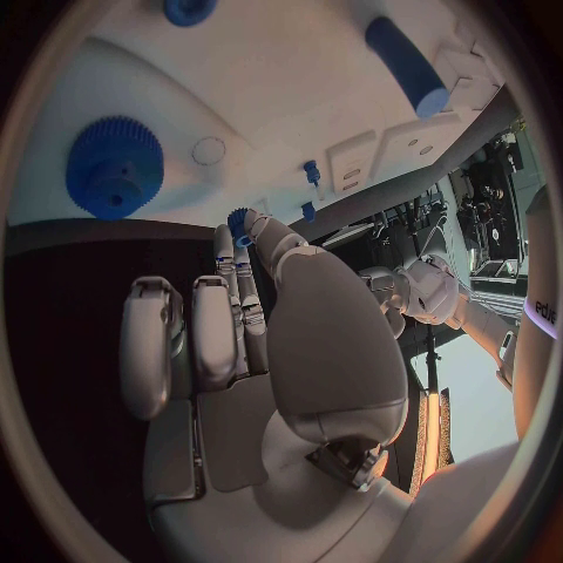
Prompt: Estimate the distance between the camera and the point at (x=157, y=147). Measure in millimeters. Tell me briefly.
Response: It's about 62 mm away.

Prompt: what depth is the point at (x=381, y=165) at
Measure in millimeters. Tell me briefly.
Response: Depth: 168 mm.

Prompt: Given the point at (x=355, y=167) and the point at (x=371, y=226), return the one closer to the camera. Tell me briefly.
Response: That's the point at (x=355, y=167).

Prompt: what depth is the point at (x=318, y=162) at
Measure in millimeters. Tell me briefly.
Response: About 147 mm.

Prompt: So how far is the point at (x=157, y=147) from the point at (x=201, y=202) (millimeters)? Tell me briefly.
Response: Around 79 mm, point to point.

